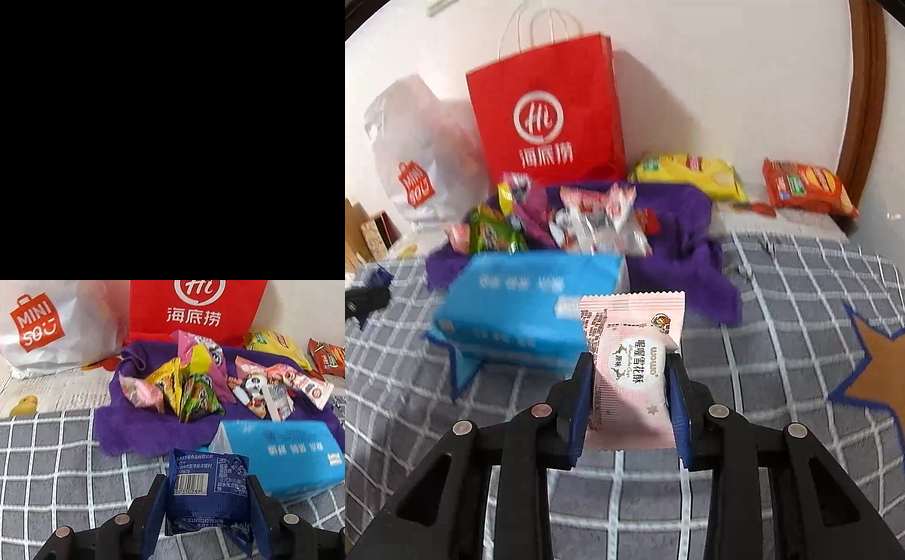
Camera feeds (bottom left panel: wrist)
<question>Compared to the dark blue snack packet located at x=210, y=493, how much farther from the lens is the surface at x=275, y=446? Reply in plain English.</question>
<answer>8.5 cm farther.</answer>
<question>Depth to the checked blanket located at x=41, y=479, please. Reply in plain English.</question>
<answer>Roughly 19.9 cm.</answer>
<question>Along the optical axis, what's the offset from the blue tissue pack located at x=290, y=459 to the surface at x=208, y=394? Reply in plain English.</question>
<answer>It's 6.9 cm deeper.</answer>
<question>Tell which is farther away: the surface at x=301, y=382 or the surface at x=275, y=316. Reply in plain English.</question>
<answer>The surface at x=275, y=316 is deeper.</answer>
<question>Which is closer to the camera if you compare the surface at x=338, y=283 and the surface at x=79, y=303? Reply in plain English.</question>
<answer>The surface at x=79, y=303 is in front.</answer>
